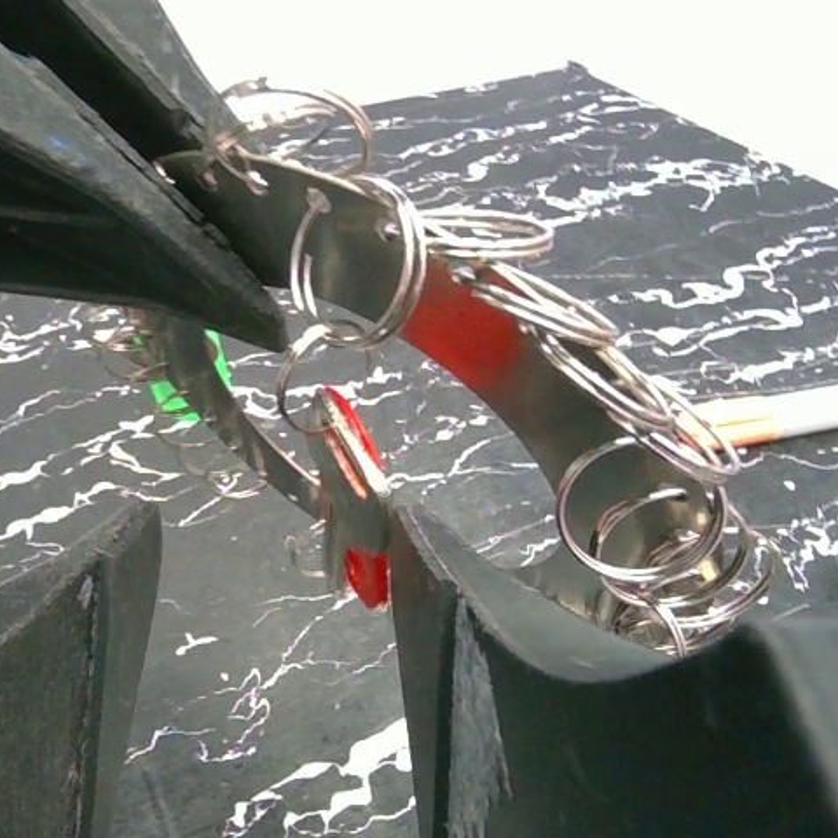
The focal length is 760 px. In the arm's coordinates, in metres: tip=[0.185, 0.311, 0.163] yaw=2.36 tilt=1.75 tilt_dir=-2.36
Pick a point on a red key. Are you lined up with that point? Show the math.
Red key: at (364, 472)
Where the gripper would land if lowered vertically: (270, 516)
Offset right in the image ≈ 0.017 m
Offset up in the image ≈ -0.013 m (as if seen from straight overhead; perspective puts the point's pixel above the landing spot)
Image right, in the arm's axes = (cos(yaw), sin(yaw)) = (cos(2.36), sin(2.36)) = (-0.710, 0.704)
Image up, in the arm's axes = (-sin(yaw), cos(yaw)) = (-0.704, -0.710)
Move = offset right × image right + offset up × image up = 0.017 × (-0.710, 0.704) + (-0.013) × (-0.704, -0.710) = (-0.003, 0.021) m
Target = tip + move = (0.185, 0.311) + (-0.003, 0.021) = (0.182, 0.332) m
Length of the move = √((-0.003)² + 0.021²) = 0.021 m
Lined up (within 0.02 m)? 0.021 ≥ 0.02, so no
